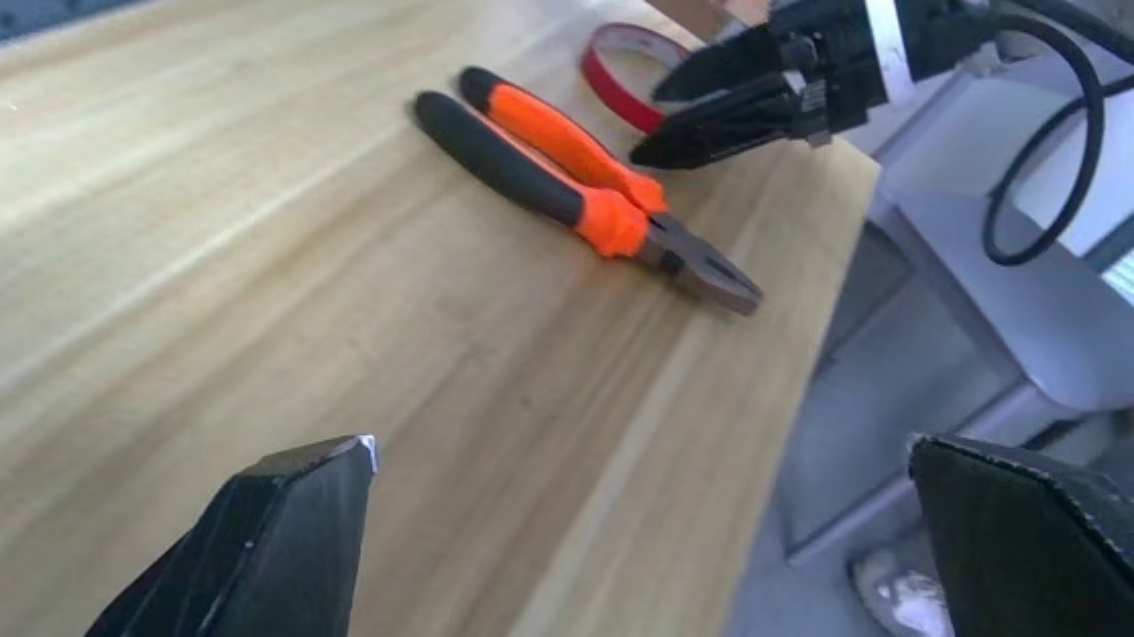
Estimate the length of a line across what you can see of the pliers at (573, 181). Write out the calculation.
Physical span ≈ 14.8 cm
Opposite edges: (443, 94), (758, 304)
Span in pixels = √((758 − 443)² + (304 − 94)²) = 379 px
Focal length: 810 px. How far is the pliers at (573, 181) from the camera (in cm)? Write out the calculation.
Depth = focal length × physical span ÷ span in pixels = 810 × 14.8 ÷ 379 = 31.6 cm
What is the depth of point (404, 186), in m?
0.29
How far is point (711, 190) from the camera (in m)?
0.38
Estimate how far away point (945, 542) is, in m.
0.10
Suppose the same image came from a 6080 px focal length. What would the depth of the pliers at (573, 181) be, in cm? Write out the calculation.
Depth = focal length × physical span ÷ span in pixels = 6080 × 14.8 ÷ 379 = 237.4 cm
